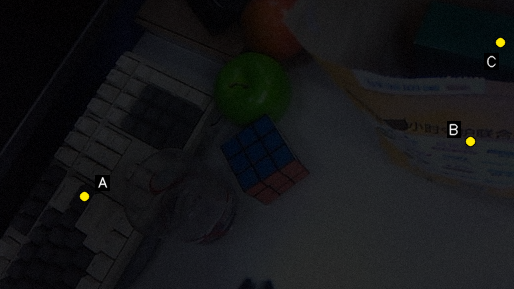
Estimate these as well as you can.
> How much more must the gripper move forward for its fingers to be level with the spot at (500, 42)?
The spot at (500, 42) is 22.6 cm ahead.
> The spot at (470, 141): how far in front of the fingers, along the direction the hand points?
14.2 cm along the approach axis.
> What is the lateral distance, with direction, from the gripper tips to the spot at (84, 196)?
Just about 22.2 cm left.
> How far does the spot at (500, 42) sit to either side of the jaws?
14.3 cm right to line up with the spot at (500, 42).
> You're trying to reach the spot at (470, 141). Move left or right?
Going by the photo, right.
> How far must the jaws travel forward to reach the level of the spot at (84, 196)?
Estimated 30.3 cm.
